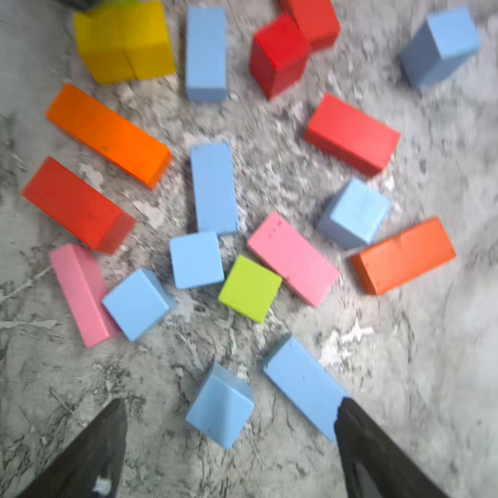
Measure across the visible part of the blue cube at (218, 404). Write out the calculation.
Physical size ~ 3.1 cm
Edge pixels: (199, 391), (245, 422)
Size in pixels = sqrt((245 - 199)**2 + (422 - 391)**2) = 55 px
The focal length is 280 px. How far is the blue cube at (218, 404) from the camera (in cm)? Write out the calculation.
Distance = focal length * physical size / size in pixels = 280 * 3.1 / 55 = 15.8 cm
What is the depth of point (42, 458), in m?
0.181
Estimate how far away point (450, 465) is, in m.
0.183
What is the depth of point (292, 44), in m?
0.184
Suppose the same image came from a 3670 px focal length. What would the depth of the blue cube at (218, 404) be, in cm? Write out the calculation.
Distance = focal length * physical size / size in pixels = 3670 * 3.1 / 55 = 206.9 cm
